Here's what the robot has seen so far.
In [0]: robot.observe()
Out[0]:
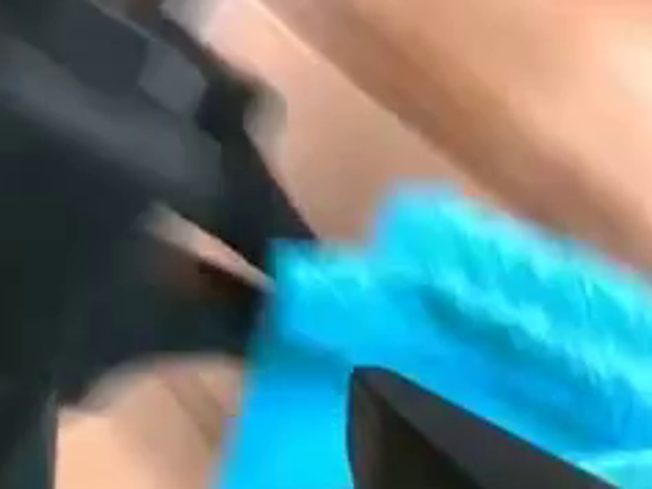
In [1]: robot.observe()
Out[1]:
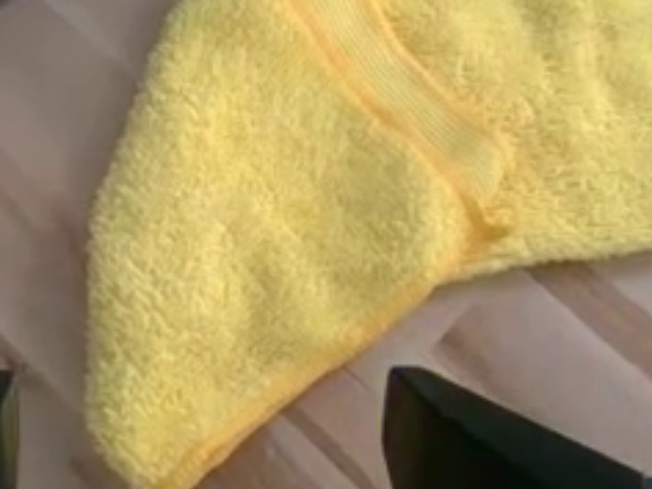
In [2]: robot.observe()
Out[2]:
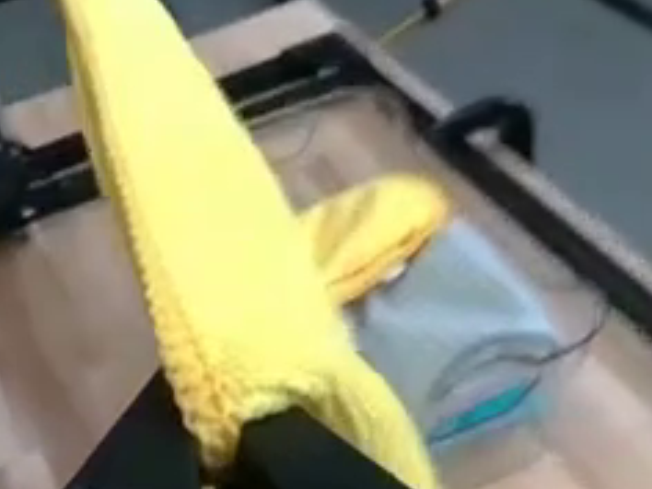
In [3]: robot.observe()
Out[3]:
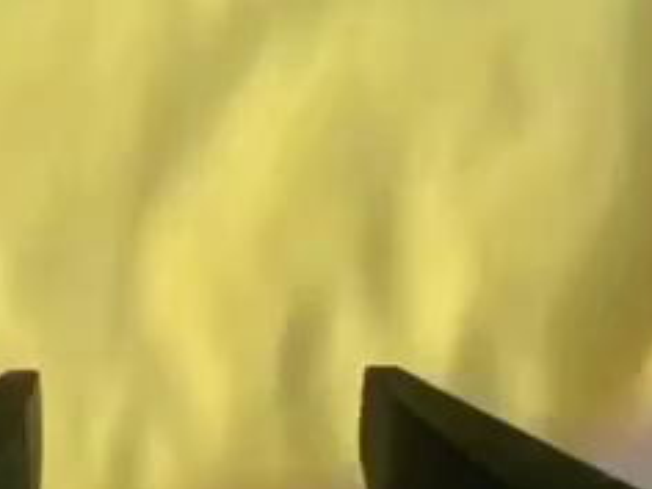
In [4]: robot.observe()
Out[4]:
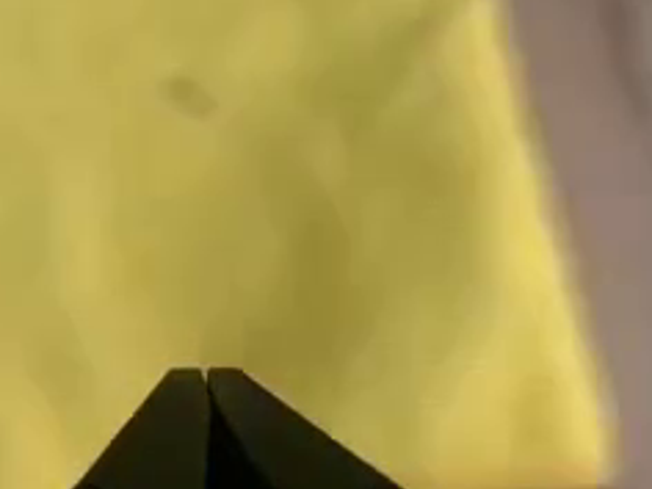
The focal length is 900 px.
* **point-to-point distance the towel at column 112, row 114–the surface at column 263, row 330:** 0.062 m
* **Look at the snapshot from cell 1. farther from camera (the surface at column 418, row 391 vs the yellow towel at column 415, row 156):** The yellow towel at column 415, row 156
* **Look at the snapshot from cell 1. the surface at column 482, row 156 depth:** 0.303 m
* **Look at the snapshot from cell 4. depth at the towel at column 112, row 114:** 0.205 m
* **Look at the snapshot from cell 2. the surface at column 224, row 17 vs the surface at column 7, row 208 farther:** The surface at column 224, row 17
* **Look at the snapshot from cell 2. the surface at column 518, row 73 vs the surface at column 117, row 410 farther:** The surface at column 518, row 73
